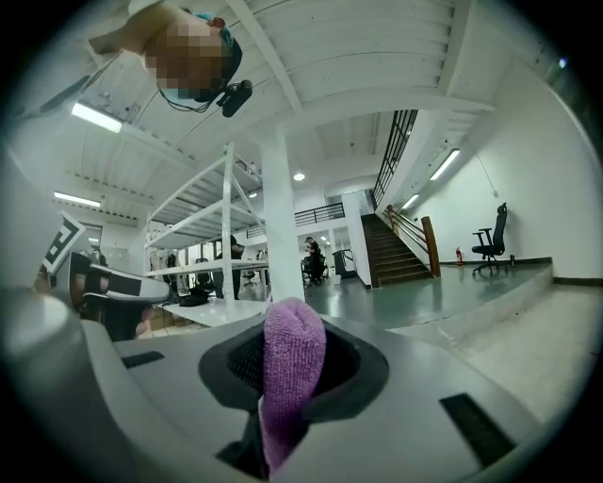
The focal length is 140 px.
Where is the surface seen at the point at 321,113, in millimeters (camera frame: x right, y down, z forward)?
(258, -1502, 1311)

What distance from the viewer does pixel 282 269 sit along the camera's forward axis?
119.4 centimetres

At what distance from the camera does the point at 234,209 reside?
3.382 ft

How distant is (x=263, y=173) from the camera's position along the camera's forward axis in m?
1.359

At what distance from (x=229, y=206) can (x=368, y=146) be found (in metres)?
6.670

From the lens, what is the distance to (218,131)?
58.75 inches

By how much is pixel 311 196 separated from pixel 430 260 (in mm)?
5577

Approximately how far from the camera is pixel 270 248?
122.9 cm

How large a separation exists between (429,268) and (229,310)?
11.946 feet

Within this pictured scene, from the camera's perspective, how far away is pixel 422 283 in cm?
203.3

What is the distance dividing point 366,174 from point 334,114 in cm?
529.5

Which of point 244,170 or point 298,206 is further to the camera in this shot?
point 298,206

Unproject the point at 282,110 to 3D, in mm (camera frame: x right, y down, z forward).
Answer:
(-220, -1676, 1419)

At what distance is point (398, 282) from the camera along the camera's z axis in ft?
8.242

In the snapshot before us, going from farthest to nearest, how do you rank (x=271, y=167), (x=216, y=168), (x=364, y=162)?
(x=364, y=162), (x=271, y=167), (x=216, y=168)

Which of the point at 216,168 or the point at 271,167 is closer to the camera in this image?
the point at 216,168

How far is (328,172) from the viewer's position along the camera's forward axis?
20.233 ft
